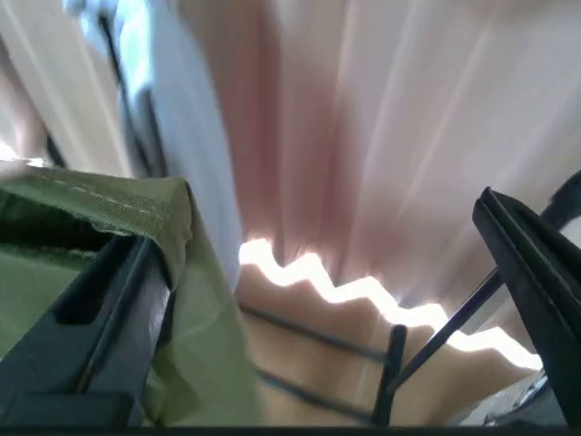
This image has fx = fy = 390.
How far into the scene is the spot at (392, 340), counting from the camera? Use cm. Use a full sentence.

Along the camera's viewing axis, the spot at (392, 340) is 102.8 cm out.

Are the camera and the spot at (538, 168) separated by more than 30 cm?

yes

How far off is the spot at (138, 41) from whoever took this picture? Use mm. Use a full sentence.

The spot at (138, 41) has a depth from the camera of 242 mm.

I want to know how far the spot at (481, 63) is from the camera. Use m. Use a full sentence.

Along the camera's viewing axis, the spot at (481, 63) is 0.519 m out.

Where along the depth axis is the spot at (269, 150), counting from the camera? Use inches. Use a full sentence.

The spot at (269, 150) is at a depth of 30.5 in.

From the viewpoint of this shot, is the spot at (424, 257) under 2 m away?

yes

